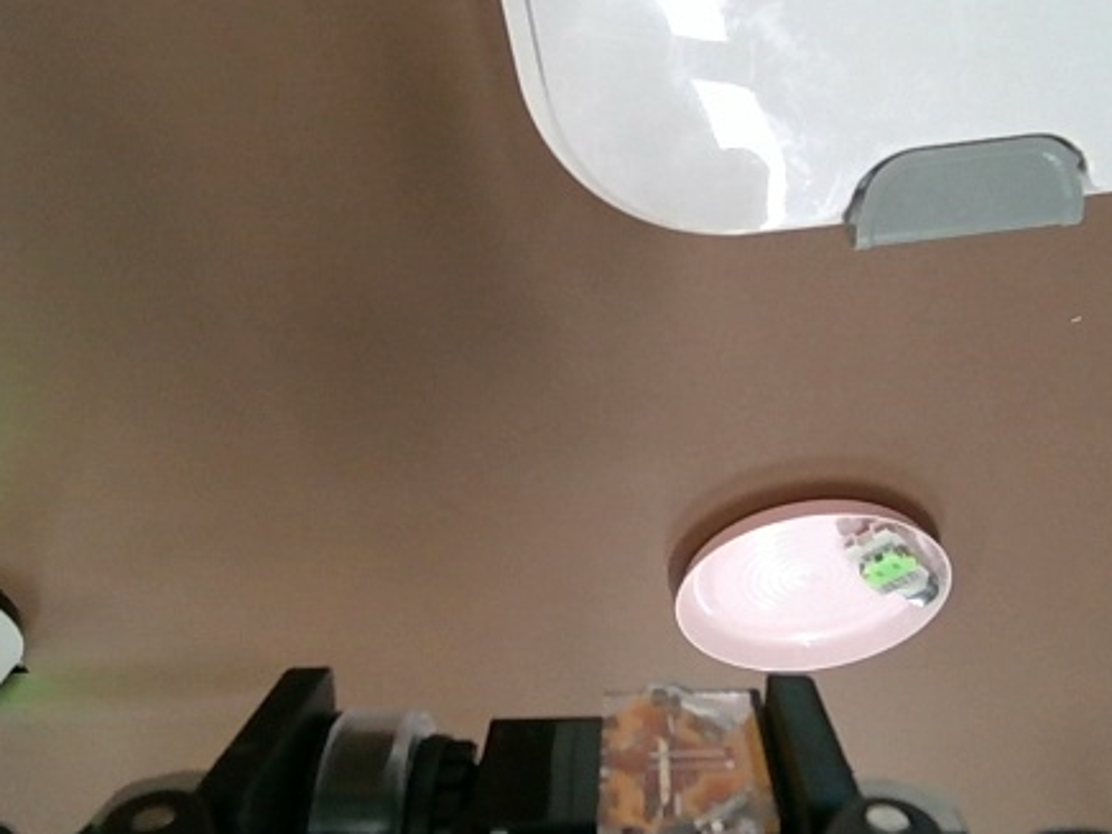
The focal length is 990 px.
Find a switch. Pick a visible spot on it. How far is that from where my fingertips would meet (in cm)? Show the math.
Where the fingertips would meet: at (547, 746), depth ≈ 16.4 cm
Switch: at (679, 768), depth ≈ 13.0 cm
Ahead = object depth − fingertip depth = 13.0 − 16.4 = -3.4 cm
Right of the fingertips ≈ 2.0 cm
Down from the fingertips ≈ -1.0 cm
Straight-line distance = √(ahead² + right² + down²) = √((-3.4)² + 2.0² + (-1.0)²) = 4.1 cm
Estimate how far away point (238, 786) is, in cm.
12.1
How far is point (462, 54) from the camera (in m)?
0.401
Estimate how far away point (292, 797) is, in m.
0.133
